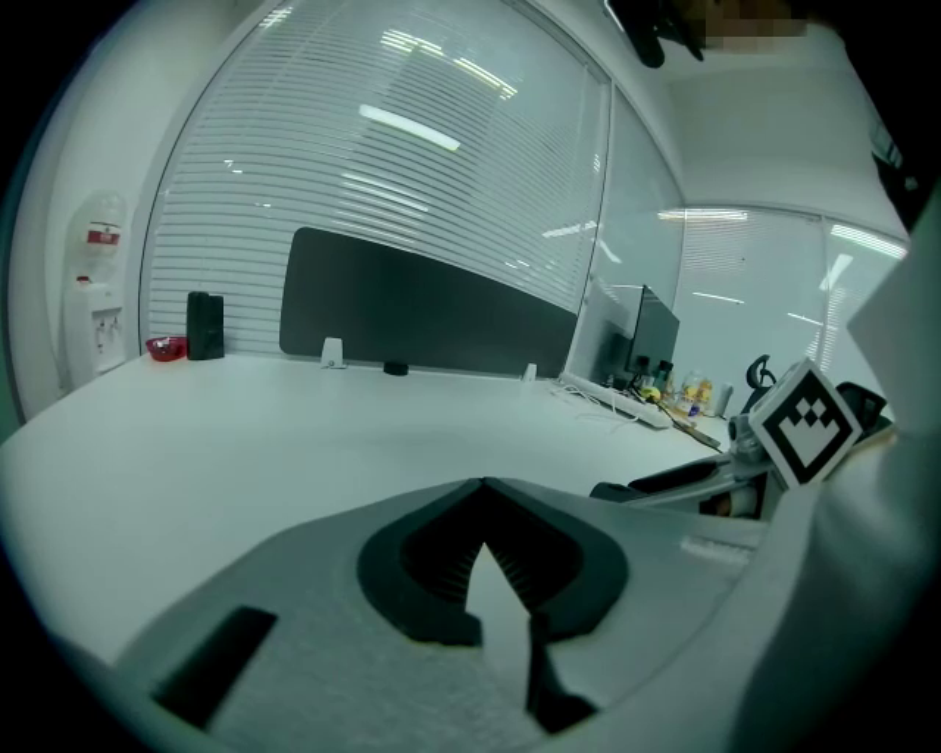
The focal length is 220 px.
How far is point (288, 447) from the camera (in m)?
0.169
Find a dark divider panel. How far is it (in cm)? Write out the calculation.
Pixel: (428, 318)
Edges: (416, 367), (438, 260)
Apparent size = √((438 − 416)² + (367 − 260)²) = 109 px
Physical size ≈ 23.6 cm
Depth = focal length × physical size / apparent size = 220 × 23.6 / 109 = 47.6 cm
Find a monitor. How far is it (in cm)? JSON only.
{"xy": [647, 331], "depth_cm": 78.6}
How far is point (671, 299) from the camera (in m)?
1.240
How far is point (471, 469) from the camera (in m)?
0.219
